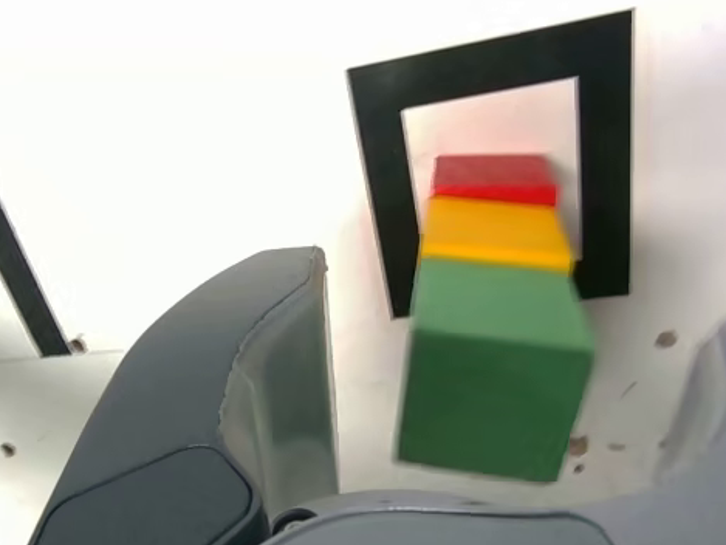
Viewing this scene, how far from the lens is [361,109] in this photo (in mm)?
233

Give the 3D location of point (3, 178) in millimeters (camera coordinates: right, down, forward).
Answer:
(-163, -43, 264)

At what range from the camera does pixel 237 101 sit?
0.780 ft

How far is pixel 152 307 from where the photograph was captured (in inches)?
11.15

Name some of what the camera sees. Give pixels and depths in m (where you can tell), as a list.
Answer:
- green cube (493, 366)
- yellow cube (496, 234): 0.177 m

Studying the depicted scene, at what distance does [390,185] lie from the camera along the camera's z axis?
0.244 meters

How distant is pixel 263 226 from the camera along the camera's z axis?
0.849 feet

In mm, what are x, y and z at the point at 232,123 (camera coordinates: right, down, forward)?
(-52, -59, 241)

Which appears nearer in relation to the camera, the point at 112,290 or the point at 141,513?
the point at 141,513

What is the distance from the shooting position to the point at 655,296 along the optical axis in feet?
0.821

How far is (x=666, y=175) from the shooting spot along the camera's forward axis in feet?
0.757

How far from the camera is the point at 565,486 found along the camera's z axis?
11.70 inches

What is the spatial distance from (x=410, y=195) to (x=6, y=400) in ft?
0.838

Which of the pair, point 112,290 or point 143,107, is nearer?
point 143,107

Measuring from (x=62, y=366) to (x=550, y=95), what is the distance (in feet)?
0.871

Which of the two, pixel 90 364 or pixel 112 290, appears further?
pixel 90 364

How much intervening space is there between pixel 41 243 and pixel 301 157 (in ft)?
0.445
